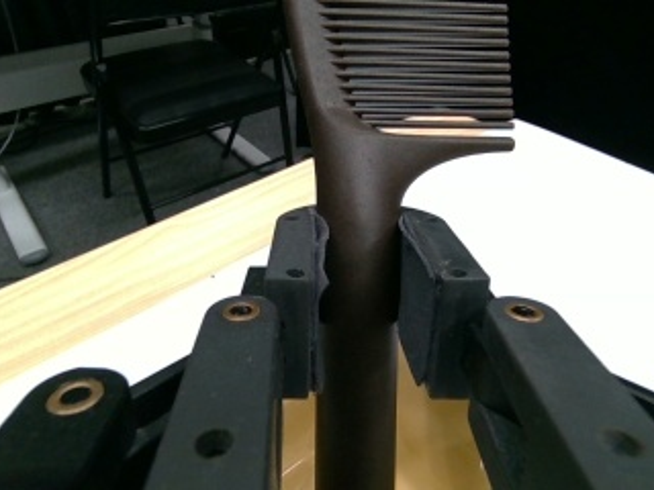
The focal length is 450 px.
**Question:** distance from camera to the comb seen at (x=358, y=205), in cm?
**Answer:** 10.0 cm

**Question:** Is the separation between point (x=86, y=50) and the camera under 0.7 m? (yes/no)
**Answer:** No

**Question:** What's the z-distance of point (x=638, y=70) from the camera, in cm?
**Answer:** 89.4 cm

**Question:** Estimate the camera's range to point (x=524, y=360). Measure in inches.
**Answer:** 2.5 in

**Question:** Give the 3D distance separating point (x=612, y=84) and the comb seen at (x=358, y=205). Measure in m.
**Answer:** 1.090 m

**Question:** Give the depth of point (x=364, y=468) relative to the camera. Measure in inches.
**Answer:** 4.2 in

